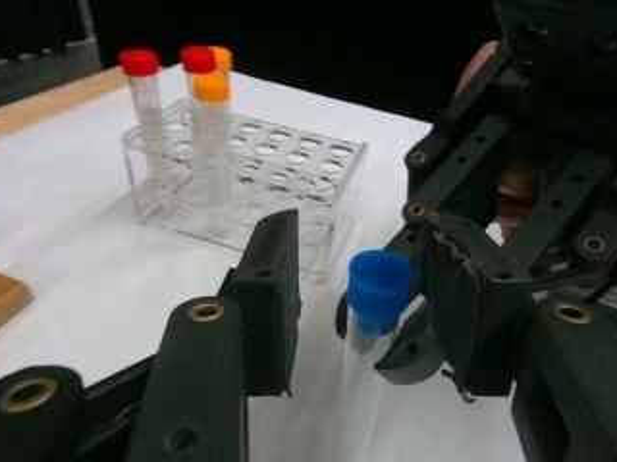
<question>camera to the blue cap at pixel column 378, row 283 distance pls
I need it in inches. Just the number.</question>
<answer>4.0</answer>
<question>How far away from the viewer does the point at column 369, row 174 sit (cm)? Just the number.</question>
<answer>41.5</answer>
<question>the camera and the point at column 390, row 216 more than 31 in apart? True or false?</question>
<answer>False</answer>
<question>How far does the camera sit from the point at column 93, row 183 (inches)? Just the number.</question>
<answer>14.3</answer>
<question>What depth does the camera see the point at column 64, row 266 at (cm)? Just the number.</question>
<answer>28.8</answer>
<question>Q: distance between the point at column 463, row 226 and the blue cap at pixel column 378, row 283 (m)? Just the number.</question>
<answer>0.025</answer>
